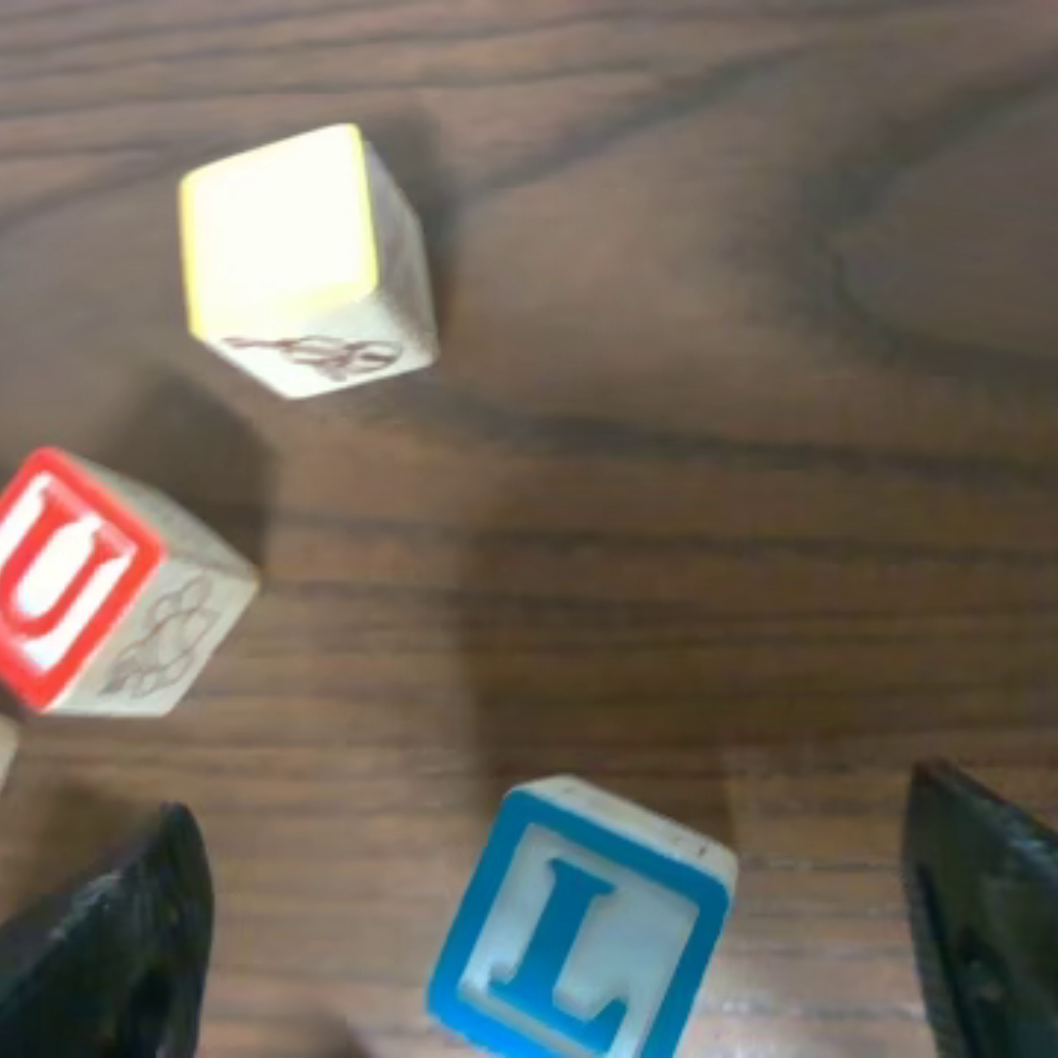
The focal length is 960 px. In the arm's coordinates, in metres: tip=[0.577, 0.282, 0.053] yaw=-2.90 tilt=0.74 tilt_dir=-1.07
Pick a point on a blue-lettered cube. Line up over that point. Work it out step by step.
Blue-lettered cube: at (598, 900)
Where the gripper would land: (566, 861)
Offset right in the picture ≈ 0.004 m
Offset up in the picture ≈ -0.004 m
Picture right, in the arm's axes = (cos(yaw), sin(yaw)) = (cos(-2.90), sin(-2.90)) = (-0.971, -0.239)
Picture up, in the arm's axes = (-sin(yaw), cos(yaw)) = (0.239, -0.971)
Move = offset right * picture right + offset up * picture up = 0.004 * (-0.971, -0.239) + (-0.004) * (0.239, -0.971) = (-0.005, 0.003) m
Target = tip + move = (0.577, 0.282) + (-0.005, 0.003) = (0.572, 0.285) m
Length of the move = sqrt((-0.005)^2 + 0.003^2) = 0.006 m
Lined up before moving (within 0.02 m)? 0.006 < 0.02, so yes
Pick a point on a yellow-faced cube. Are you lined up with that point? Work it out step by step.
Yellow-faced cube: at (304, 236)
Where the gripper would land: (566, 861)
Offset right in the picture ≈ -0.039 m
Offset up in the picture ≈ 0.090 m
Picture right, in the arm's axes = (cos(yaw), sin(yaw)) = (cos(-2.90), sin(-2.90)) = (-0.971, -0.239)
Picture up, in the arm's axes = (-sin(yaw), cos(yaw)) = (0.239, -0.971)
Move = offset right * picture right + offset up * picture up = -0.039 * (-0.971, -0.239) + 0.090 * (0.239, -0.971) = (0.059, -0.078) m
Target = tip + move = (0.577, 0.282) + (0.059, -0.078) = (0.636, 0.204) m
Length of the move = sqrt(0.059^2 + (-0.078)^2) = 0.098 m
Lined up (within 0.02 m)? 0.098 >= 0.02, so no
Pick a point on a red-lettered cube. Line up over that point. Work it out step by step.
Red-lettered cube: at (95, 592)
Where the gripper would land: (566, 861)
Offset right in the picture ≈ -0.069 m
Offset up in the picture ≈ 0.037 m
Picture right, in the arm's axes = (cos(yaw), sin(yaw)) = (cos(-2.90), sin(-2.90)) = (-0.971, -0.239)
Picture up, in the arm's axes = (-sin(yaw), cos(yaw)) = (0.239, -0.971)
Move = offset right * picture right + offset up * picture up = -0.069 * (-0.971, -0.239) + 0.037 * (0.239, -0.971) = (0.076, -0.019) m
Target = tip + move = (0.577, 0.282) + (0.076, -0.019) = (0.653, 0.263) m
Length of the move = sqrt(0.076^2 + (-0.019)^2) = 0.078 m
Lined up before moving (within 0.02 m)? 0.078 >= 0.02, so no
